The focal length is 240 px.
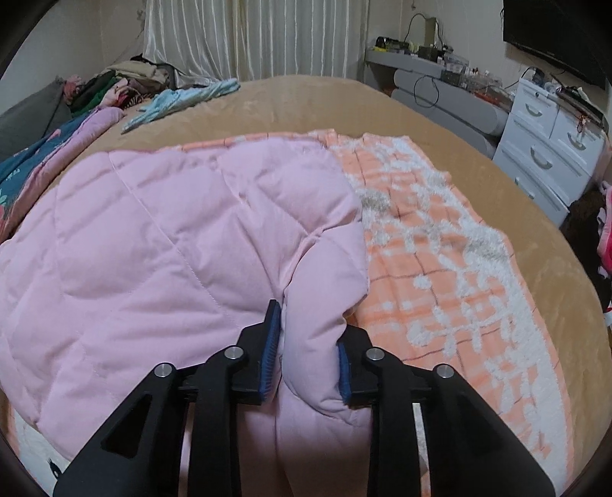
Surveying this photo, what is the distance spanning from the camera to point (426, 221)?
23.9 cm

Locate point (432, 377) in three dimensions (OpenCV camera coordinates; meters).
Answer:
(0.043, 0.043, 0.062)

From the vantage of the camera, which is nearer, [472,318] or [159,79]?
[472,318]

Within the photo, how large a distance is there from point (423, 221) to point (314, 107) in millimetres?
509

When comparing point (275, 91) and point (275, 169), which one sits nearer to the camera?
point (275, 169)

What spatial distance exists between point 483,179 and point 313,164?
37.8cm

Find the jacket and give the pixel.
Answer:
(172, 249)

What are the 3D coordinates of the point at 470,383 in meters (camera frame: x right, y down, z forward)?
(0.129, 0.103, 0.126)

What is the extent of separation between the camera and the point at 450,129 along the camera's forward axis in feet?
3.535

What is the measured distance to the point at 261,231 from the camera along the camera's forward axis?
127mm

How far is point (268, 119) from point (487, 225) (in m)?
0.505

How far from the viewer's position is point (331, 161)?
17.8 cm

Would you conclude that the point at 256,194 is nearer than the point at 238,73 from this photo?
Yes

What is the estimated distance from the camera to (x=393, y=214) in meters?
0.243

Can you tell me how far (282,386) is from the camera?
86 millimetres

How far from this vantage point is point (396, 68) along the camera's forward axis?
1450 millimetres

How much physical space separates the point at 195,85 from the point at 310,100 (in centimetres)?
180.6

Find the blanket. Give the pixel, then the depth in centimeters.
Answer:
(439, 287), 19.0 centimeters

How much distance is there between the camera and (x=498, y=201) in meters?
0.290

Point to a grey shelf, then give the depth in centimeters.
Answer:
(439,88), 106.2 centimeters
